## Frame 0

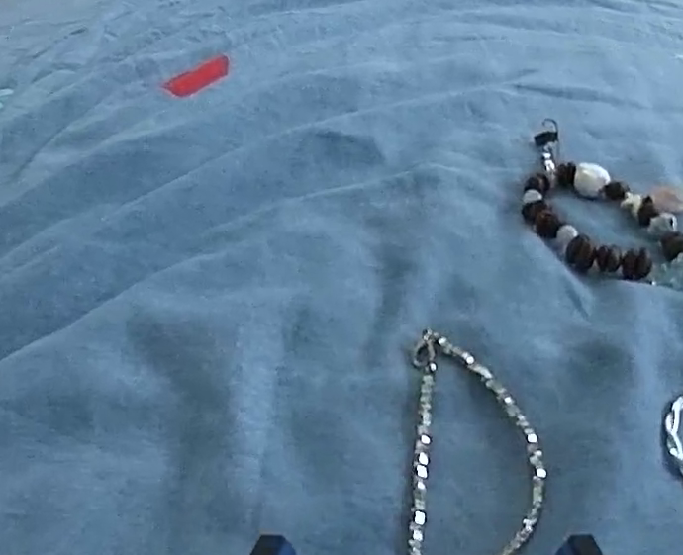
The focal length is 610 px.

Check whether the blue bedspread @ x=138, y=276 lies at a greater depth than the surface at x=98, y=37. no
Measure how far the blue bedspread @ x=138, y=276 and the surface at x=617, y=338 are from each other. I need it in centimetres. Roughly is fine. roughly 16 centimeters
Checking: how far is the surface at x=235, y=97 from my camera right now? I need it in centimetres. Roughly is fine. roughly 30 centimeters
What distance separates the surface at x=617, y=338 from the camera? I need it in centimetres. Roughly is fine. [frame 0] roughly 17 centimeters
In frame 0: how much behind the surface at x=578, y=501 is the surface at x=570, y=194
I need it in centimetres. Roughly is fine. roughly 10 centimeters
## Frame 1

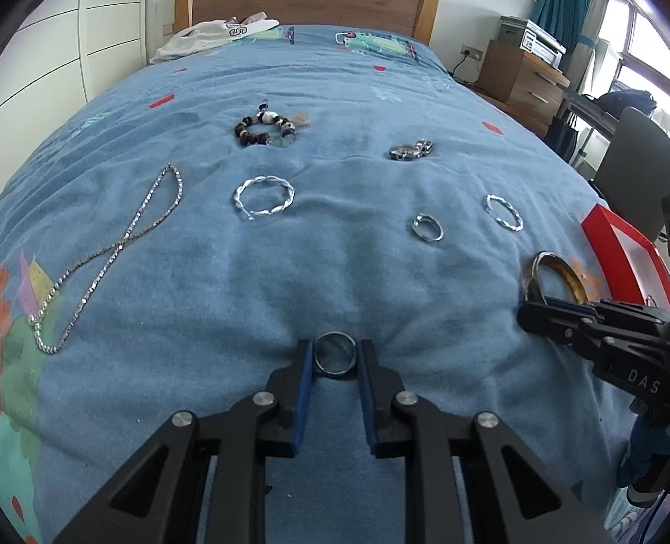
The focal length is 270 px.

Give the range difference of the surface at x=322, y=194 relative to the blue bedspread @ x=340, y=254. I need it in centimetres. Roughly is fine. roughly 3 centimeters
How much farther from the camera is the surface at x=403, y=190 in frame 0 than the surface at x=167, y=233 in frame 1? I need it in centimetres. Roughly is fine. 9 centimeters
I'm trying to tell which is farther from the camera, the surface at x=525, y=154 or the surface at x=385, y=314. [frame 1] the surface at x=525, y=154
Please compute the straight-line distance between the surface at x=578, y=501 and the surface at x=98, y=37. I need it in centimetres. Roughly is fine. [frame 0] roughly 48 centimeters
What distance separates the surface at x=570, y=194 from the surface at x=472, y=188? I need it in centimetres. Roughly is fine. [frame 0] roughly 4 centimeters
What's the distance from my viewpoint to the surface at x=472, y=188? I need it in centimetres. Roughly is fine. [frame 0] roughly 23 centimeters
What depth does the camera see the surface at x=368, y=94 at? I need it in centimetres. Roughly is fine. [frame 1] roughly 34 centimeters
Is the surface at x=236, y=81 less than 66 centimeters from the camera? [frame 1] yes
